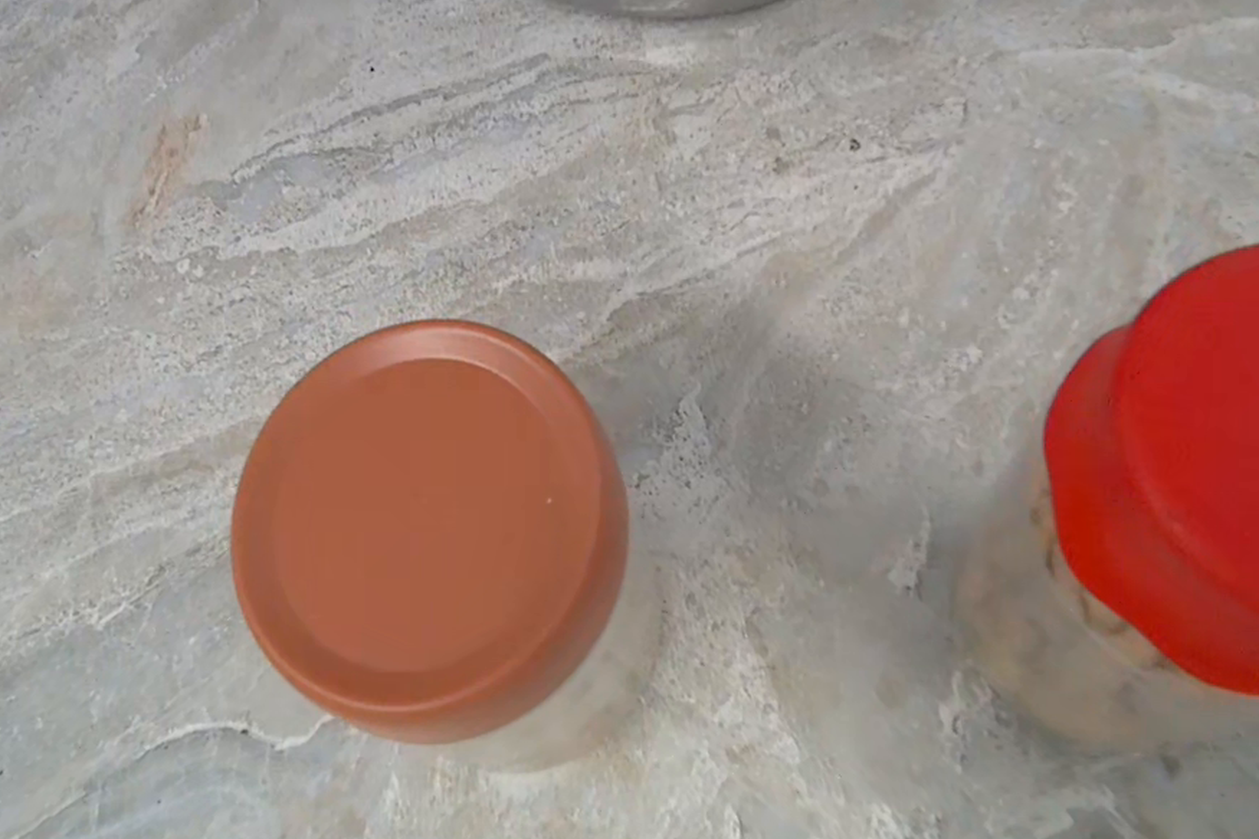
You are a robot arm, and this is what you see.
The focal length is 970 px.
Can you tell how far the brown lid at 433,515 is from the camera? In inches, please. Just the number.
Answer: 7.8
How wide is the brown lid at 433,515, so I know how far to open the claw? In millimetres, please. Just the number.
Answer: 79
